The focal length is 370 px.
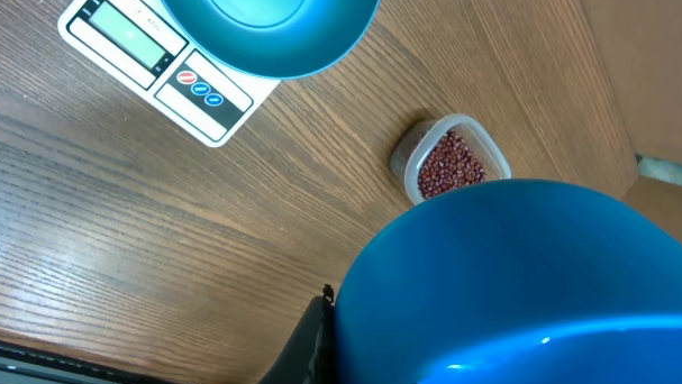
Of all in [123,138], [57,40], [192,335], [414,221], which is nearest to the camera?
[414,221]

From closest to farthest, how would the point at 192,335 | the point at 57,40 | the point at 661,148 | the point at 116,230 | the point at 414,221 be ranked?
the point at 414,221 → the point at 57,40 → the point at 116,230 → the point at 192,335 → the point at 661,148

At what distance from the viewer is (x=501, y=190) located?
3.07 inches

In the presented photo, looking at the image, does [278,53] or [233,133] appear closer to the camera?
[278,53]

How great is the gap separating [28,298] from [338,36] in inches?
14.43

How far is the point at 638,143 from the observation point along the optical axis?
2.270 feet

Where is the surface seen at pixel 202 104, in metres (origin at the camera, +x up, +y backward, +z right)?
(0.078, -0.330, -0.124)

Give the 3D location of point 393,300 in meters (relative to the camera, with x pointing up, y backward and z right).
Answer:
(-0.020, -0.068, 0.010)

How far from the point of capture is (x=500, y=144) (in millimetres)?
540

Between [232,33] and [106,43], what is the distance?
3.80 inches

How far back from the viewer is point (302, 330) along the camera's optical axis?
0.249ft

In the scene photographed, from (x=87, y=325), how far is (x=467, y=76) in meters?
0.518

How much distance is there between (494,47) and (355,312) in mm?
494

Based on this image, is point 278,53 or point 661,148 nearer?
point 278,53

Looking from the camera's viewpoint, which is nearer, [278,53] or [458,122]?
[278,53]

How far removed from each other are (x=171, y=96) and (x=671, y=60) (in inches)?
25.57

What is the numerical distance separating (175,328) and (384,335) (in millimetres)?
421

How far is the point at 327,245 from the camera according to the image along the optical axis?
1.529ft

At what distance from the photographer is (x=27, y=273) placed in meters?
0.332

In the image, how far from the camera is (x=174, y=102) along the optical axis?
32.1 centimetres

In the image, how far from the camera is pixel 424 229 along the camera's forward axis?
77 mm

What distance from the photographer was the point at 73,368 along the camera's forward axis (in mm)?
370

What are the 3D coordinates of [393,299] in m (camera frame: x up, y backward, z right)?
(-0.020, -0.069, 0.010)
